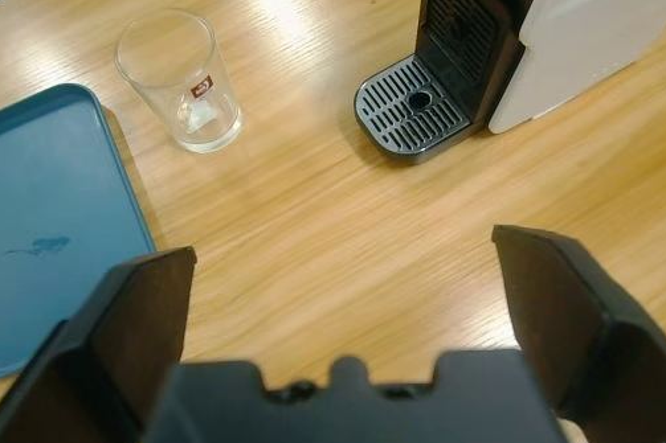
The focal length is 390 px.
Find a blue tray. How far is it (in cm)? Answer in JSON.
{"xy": [35, 212], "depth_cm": 34.0}
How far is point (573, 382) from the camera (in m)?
0.081
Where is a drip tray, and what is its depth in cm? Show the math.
Position in the image: (405, 111)
Edges: (374, 141), (442, 87)
Apparent size = sqrt((442 - 374)^2 + (141 - 87)^2) = 87 px
True size ≈ 7.5 cm
Depth = focal length * true size / apparent size = 390 * 7.5 / 87 = 33.6 cm
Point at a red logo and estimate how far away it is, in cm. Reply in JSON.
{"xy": [205, 85], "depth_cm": 28.4}
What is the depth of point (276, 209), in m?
0.336
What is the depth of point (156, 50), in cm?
31.1
